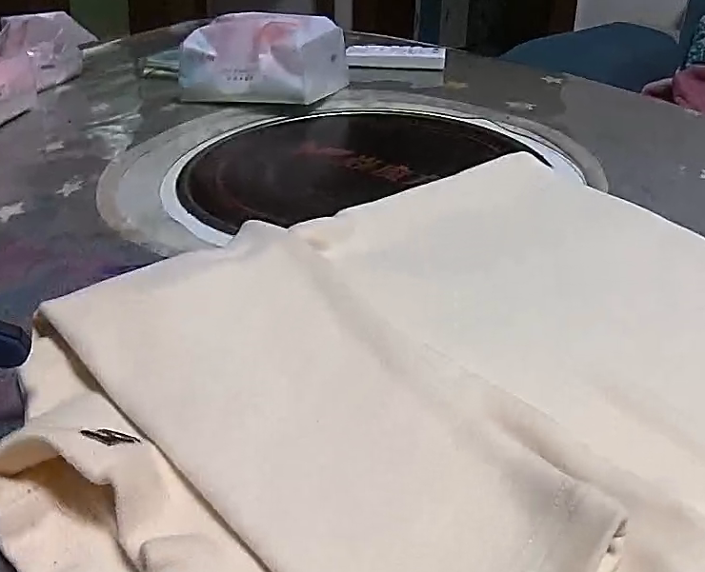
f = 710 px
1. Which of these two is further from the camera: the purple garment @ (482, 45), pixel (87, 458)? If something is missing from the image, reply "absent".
absent
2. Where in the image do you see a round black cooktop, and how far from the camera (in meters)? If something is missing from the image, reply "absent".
(320, 166), 0.456 metres
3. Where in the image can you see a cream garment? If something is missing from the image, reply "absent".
(453, 380)
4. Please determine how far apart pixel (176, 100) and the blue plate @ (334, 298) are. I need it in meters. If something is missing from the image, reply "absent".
absent
